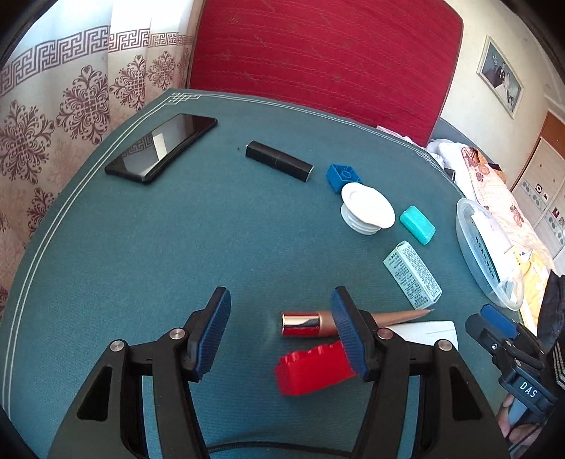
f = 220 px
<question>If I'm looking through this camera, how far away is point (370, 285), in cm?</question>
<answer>17.6 centimetres.</answer>
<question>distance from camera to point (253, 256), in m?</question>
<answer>0.169 metres.</answer>
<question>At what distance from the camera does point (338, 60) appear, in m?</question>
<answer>0.885 metres.</answer>
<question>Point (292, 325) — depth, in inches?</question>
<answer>4.9 inches.</answer>
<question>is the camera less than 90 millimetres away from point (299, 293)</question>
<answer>No.</answer>
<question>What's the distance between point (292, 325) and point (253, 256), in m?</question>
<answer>0.065 metres.</answer>
